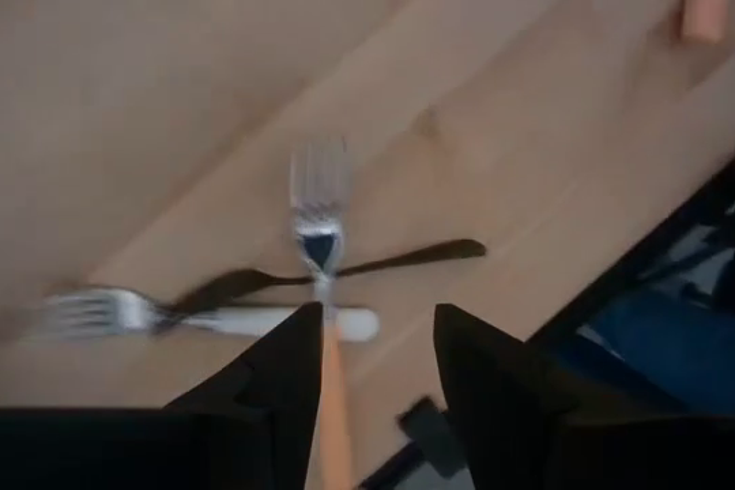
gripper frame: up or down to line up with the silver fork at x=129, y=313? down
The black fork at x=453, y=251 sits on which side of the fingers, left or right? right
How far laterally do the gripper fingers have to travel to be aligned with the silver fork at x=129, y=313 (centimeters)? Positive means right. -12
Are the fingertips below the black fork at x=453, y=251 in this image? yes
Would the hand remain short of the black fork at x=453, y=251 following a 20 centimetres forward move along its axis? no
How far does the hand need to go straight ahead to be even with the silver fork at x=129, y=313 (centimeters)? 10
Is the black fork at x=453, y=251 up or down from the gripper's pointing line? down
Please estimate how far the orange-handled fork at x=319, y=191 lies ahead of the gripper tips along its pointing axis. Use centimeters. 13
